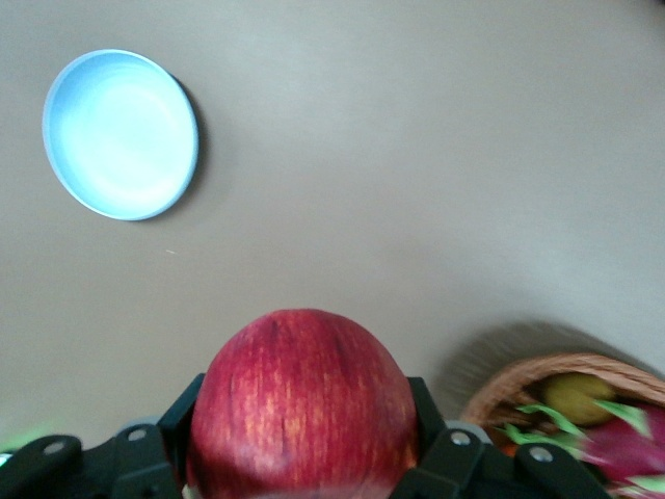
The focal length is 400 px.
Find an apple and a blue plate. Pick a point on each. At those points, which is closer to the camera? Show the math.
Apple: at (301, 400), depth ≈ 10.3 cm
Blue plate: at (120, 133), depth ≈ 50.3 cm
Comparison: 10.3 < 50.3
Closer: apple
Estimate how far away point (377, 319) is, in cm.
51.2
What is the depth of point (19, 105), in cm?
52.1
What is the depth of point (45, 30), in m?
0.497
